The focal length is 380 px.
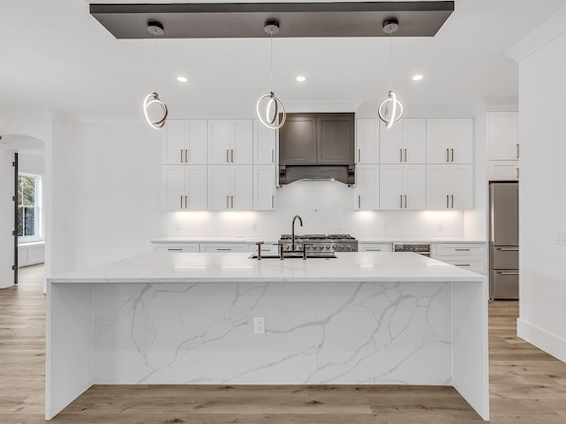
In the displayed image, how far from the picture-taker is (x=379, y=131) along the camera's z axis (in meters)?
5.32

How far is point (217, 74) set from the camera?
4.03 metres

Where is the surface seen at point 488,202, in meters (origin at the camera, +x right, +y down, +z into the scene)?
(2.77, -0.13, 5.02)

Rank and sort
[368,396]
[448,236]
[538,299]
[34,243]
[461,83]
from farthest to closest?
[34,243] → [448,236] → [461,83] → [538,299] → [368,396]

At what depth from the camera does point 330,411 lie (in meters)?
2.25

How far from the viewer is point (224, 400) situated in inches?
94.6

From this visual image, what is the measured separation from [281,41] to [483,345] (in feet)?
8.99

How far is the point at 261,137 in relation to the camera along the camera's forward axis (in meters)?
5.42

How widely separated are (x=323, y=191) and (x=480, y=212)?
2.21 metres

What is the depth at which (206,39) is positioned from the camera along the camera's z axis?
3204 mm

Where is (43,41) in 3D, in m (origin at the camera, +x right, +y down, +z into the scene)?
(-2.03, -1.45, 3.25)

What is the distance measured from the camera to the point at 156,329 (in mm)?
2616

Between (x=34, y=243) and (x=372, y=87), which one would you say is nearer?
(x=372, y=87)

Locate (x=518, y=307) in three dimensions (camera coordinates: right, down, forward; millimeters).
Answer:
(2934, 1198, 4634)

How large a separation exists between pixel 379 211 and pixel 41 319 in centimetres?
451

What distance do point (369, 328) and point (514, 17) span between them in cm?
258

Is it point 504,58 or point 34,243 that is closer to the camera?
point 504,58

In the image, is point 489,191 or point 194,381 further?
point 489,191

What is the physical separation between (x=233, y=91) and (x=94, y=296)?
114 inches

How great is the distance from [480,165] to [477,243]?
42.6 inches

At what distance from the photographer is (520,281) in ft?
11.6

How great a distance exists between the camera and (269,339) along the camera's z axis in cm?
259

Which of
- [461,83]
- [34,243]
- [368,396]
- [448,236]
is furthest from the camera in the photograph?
[34,243]
